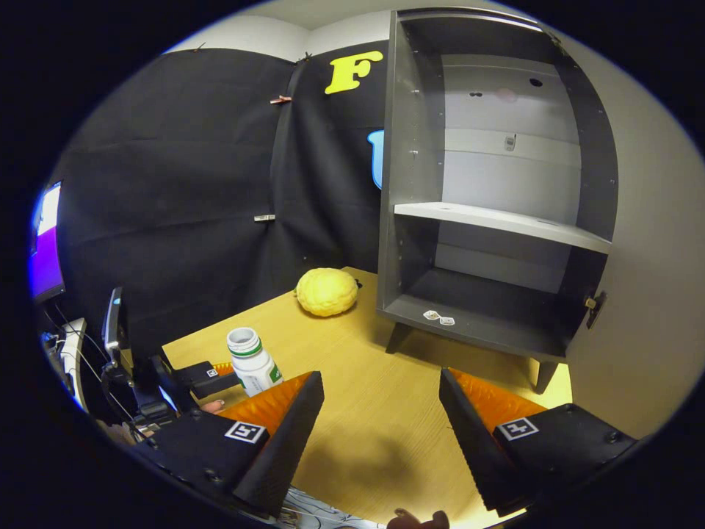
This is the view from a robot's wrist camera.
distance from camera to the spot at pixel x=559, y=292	40.3 centimeters
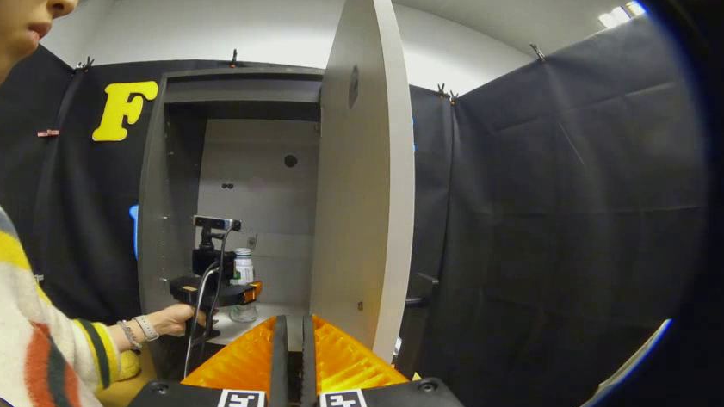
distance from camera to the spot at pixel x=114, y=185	68.7 centimeters
